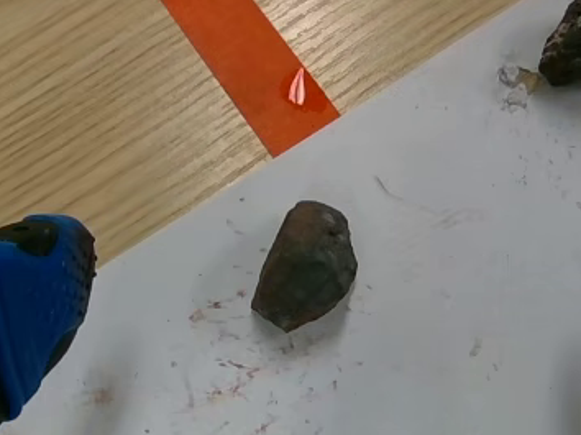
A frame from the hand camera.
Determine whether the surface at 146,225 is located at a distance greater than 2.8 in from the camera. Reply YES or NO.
YES

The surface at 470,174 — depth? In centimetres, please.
Its depth is about 15.5 cm.

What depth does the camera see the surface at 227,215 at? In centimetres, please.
Close to 15.1 cm.

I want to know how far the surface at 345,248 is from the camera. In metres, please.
Around 0.137 m.

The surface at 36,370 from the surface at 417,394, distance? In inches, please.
roughly 3.2 in

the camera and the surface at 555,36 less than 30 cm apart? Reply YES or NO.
YES

